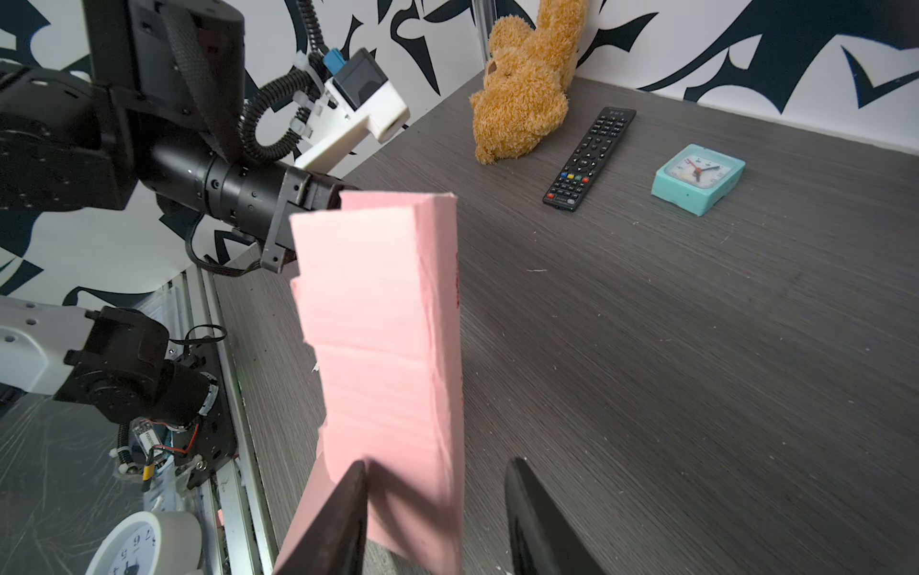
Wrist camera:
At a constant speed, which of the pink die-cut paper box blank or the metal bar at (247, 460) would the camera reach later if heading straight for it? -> The metal bar
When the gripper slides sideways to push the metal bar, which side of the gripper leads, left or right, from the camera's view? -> Left
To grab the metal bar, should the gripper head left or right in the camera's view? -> Left
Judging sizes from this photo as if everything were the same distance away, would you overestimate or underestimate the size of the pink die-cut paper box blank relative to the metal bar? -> Overestimate
